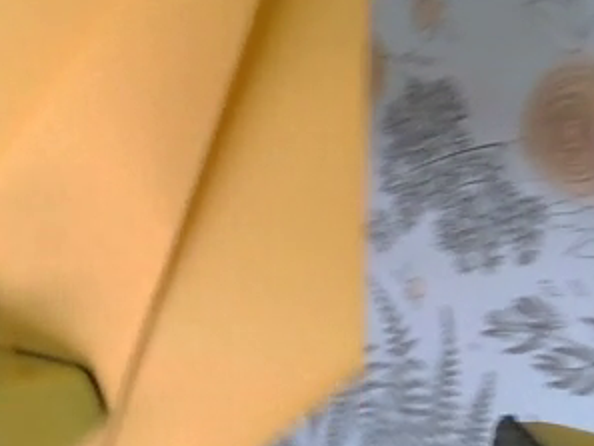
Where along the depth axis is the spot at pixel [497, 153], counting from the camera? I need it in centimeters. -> The spot at pixel [497, 153] has a depth from the camera of 26.3 cm.
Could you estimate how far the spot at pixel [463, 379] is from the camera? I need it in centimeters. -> The spot at pixel [463, 379] is at a depth of 28.4 cm.
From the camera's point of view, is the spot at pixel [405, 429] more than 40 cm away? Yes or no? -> No
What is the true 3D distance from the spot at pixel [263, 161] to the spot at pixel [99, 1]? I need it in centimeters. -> As the crow flies, the spot at pixel [263, 161] to the spot at pixel [99, 1] is 4.8 cm.
